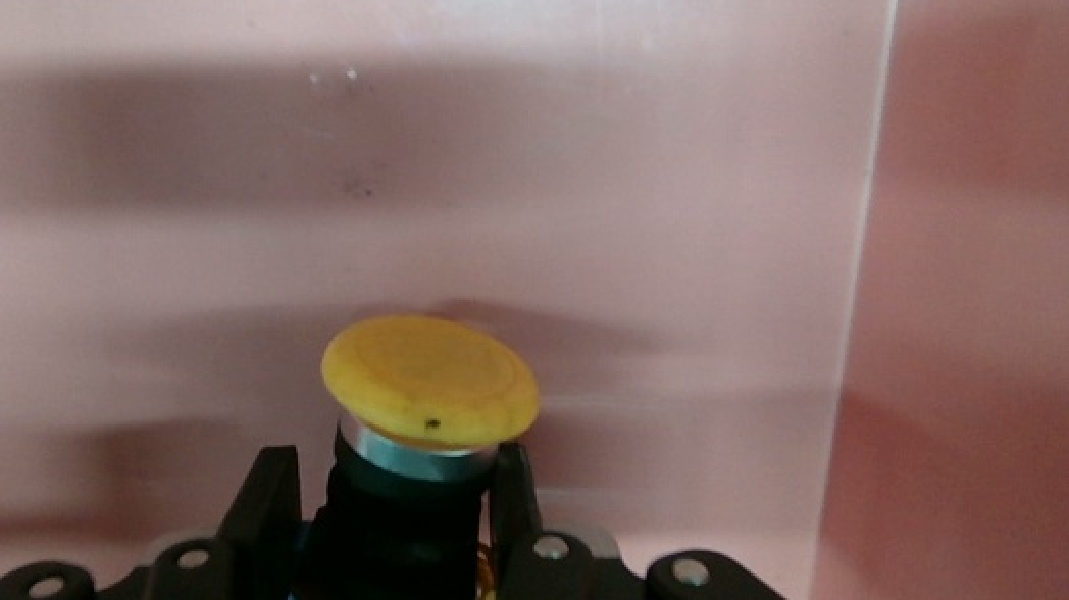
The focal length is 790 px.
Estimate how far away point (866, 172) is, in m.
0.160
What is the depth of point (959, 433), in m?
0.138
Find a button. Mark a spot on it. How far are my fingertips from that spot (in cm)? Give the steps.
Where the fingertips would meet: pixel (392, 498), depth ~ 16.4 cm
Button: pixel (429, 382), depth ~ 14.0 cm
Ahead = object depth - fingertip depth = 14.0 - 16.4 = -2.4 cm
Right of the fingertips ~ 0.8 cm
Down from the fingertips ~ -2.9 cm
Distance = sqrt(ahead**2 + right**2 + down**2) = sqrt((-2.4)**2 + 0.8**2 + (-2.9)**2) = 3.8 cm
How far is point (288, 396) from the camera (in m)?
0.172
